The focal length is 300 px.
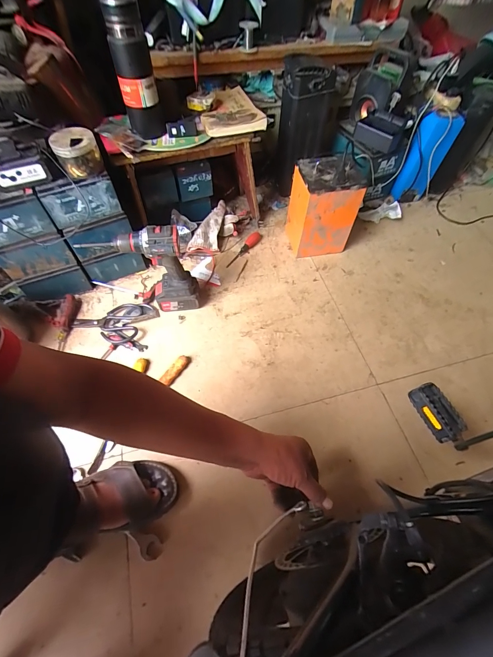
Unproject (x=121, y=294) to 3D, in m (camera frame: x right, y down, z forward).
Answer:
(-0.351, -0.095, 0.854)

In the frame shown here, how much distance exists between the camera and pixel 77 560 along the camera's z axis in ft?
1.791

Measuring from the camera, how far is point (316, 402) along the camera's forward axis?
0.713 meters

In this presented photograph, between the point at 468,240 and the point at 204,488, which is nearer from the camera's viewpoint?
the point at 204,488

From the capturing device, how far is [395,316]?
84.0cm

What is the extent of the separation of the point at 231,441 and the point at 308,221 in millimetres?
645

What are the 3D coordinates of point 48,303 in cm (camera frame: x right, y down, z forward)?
(-51.7, -6.5, 79.7)

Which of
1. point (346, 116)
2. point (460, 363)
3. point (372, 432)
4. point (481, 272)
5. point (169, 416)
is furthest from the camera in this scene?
point (346, 116)

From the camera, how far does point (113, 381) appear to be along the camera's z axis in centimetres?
36.6

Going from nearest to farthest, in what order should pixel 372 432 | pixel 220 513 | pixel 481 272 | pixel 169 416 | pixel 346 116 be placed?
pixel 169 416 < pixel 220 513 < pixel 372 432 < pixel 481 272 < pixel 346 116

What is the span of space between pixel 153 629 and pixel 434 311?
3.077 ft

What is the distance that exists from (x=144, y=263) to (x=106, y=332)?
234mm

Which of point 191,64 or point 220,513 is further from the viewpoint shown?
point 191,64

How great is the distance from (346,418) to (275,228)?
2.122 feet

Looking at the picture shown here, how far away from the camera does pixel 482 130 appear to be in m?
0.964

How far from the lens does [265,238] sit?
99.5 centimetres

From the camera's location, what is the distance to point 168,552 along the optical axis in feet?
1.840

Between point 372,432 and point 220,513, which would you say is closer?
point 220,513

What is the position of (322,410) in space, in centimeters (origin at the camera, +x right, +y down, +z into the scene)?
(17.7, 19.1, 70.6)

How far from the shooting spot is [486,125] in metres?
0.947

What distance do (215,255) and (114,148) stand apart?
0.371 m

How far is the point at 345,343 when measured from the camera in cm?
79.8

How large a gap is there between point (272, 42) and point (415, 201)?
0.689 meters
